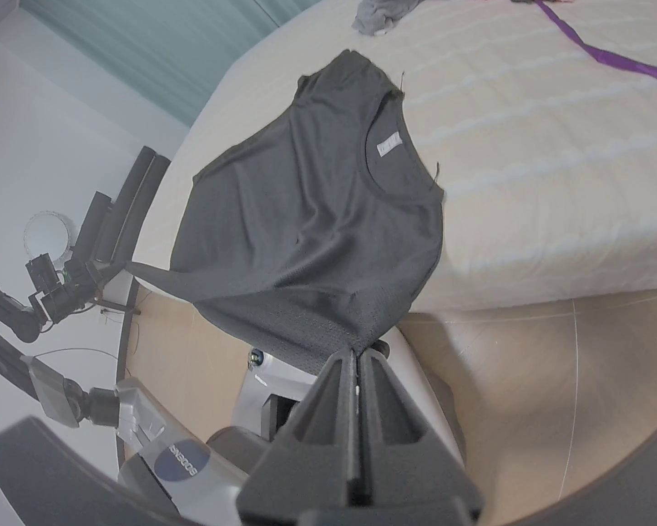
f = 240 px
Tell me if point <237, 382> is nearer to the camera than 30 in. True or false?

False.

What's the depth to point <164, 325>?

151.7 cm.

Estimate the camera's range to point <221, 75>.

158.2 cm.

